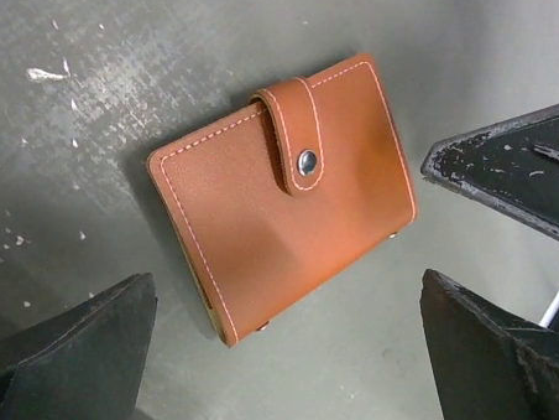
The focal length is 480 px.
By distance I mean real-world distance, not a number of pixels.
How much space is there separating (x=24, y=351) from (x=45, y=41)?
0.302 feet

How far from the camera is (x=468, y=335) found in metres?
0.11

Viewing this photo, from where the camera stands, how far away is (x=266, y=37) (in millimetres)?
178

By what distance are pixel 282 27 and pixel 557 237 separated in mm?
121

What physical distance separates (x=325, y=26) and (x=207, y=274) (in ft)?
0.35

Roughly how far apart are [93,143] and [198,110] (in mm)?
37

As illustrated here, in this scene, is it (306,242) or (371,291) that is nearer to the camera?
(306,242)

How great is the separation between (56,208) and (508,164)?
0.15 metres

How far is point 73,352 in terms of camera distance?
3.70 inches

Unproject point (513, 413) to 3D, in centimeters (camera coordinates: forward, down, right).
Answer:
(8.5, 3.7, 4.2)

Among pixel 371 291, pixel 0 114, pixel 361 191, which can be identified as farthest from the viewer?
pixel 371 291

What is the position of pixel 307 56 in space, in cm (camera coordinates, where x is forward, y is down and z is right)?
(19.0, -6.0, 1.1)

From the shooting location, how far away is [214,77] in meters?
0.17

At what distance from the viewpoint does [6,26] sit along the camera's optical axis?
0.433 ft

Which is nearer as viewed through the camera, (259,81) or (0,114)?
(0,114)

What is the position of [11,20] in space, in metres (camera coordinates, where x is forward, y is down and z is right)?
(0.132, -0.052, -0.073)

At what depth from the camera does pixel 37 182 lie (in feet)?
0.47

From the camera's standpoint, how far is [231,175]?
16.3cm

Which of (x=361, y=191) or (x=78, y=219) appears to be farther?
(x=361, y=191)

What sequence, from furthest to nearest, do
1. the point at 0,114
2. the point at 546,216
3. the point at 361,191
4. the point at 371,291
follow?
the point at 371,291 → the point at 361,191 → the point at 546,216 → the point at 0,114

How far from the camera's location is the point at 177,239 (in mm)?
171

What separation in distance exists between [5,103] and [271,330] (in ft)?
0.42

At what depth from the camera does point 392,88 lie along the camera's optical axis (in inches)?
8.61
